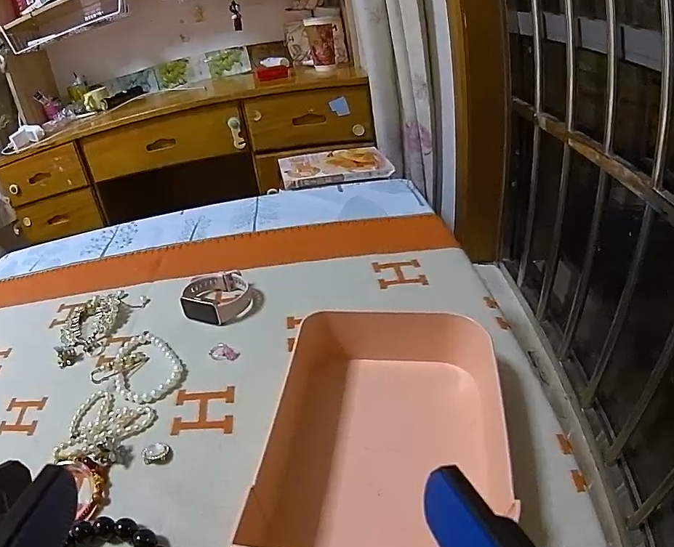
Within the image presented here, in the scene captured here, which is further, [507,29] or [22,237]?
[22,237]

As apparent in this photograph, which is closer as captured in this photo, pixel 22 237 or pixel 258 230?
pixel 258 230

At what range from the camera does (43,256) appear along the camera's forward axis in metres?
0.568

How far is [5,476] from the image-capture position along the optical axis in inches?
4.41

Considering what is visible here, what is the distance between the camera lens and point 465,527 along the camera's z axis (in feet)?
0.282

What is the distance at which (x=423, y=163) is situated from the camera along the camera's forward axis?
120.3 centimetres

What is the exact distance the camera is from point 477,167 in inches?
37.82

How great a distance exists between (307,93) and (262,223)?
0.708 meters

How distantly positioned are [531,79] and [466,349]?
0.704m

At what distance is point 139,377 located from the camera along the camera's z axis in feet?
1.092

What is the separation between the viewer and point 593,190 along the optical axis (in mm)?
620

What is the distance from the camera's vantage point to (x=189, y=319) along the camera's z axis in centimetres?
39.1

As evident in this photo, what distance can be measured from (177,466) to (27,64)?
1.708 m

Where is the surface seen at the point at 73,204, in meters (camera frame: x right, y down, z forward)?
(-0.811, -0.246, 1.215)

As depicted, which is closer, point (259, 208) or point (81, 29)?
point (259, 208)

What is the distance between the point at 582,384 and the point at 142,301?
2.363 feet

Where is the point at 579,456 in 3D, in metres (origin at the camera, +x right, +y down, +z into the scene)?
(0.419, 0.276, 0.616)

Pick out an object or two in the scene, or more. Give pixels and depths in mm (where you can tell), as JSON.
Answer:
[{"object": "barred window", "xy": [648, 205]}, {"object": "empty pink box", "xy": [395, 423], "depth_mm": 278}]
